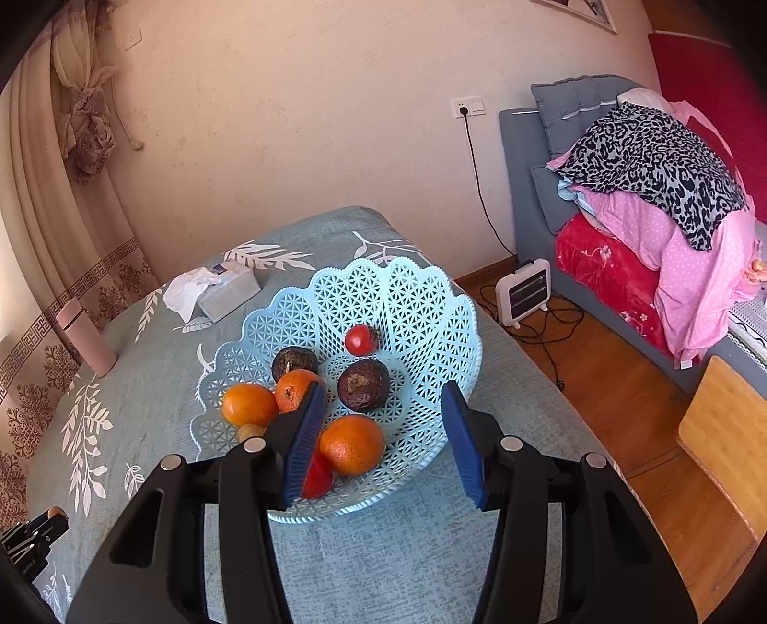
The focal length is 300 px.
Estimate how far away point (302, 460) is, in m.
0.08
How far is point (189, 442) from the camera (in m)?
0.22
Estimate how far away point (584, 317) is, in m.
1.13
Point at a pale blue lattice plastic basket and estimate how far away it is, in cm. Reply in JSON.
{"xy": [427, 307], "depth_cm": 22.2}
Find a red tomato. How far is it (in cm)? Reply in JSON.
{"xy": [361, 340], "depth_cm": 23.7}
